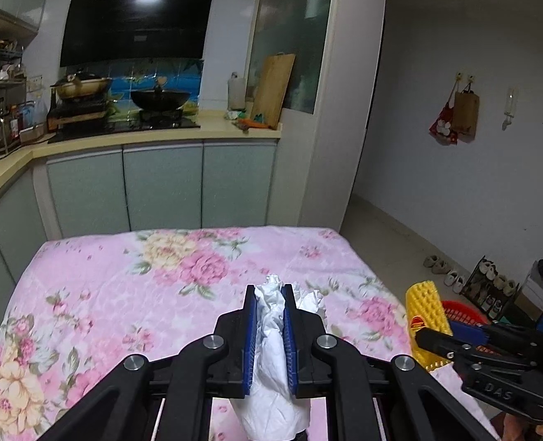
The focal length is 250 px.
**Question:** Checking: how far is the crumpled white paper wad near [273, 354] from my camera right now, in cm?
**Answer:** 8.9

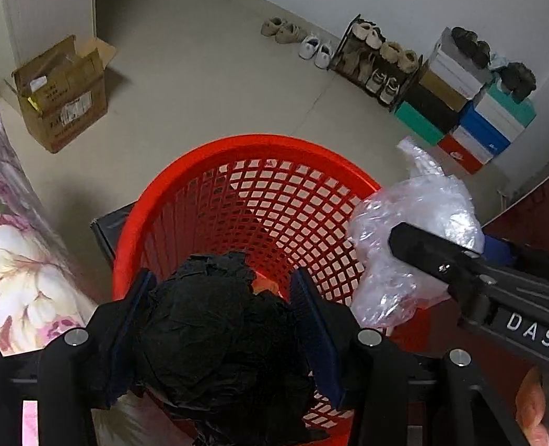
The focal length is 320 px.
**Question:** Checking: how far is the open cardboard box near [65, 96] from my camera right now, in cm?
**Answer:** 72.2

